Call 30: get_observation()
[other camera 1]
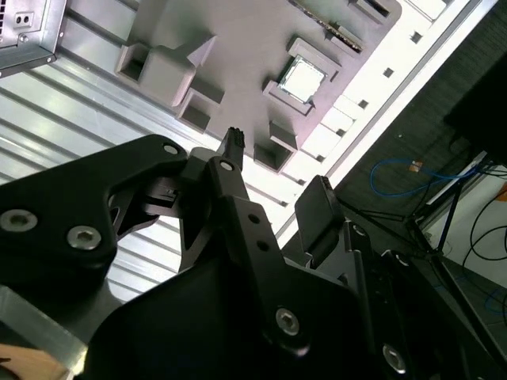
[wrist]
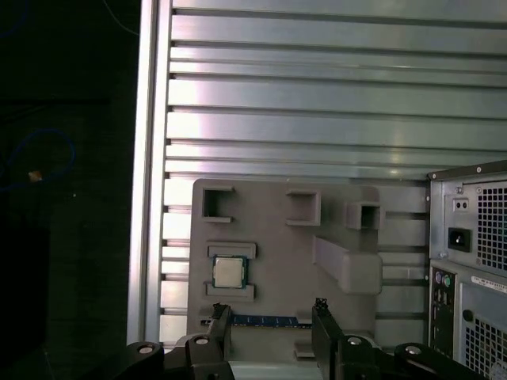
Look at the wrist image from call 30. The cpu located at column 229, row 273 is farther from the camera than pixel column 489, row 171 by 0.067 m.
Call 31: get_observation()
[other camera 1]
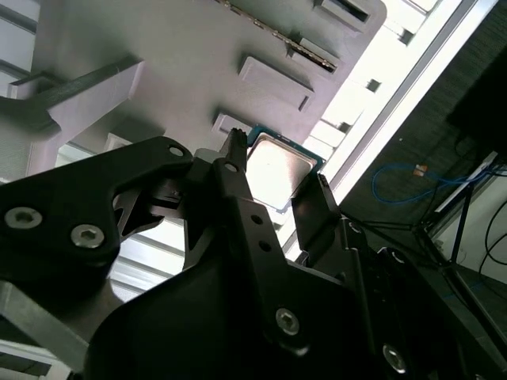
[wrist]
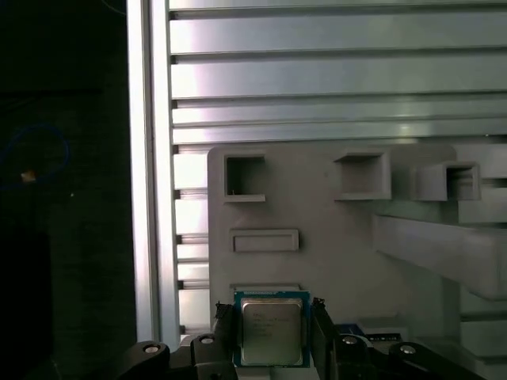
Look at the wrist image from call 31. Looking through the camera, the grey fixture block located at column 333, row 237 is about 0.269 m away.
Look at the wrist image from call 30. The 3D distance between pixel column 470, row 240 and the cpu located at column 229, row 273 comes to 0.254 m.
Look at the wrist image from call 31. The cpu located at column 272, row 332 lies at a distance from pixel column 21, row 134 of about 1.318 m.
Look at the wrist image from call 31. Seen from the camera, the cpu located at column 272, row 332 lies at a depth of 0.145 m.
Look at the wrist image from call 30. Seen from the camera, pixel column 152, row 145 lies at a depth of 0.374 m.
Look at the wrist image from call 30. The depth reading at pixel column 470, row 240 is 0.319 m.
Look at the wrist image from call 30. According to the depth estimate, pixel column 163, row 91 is 0.372 m from the camera.
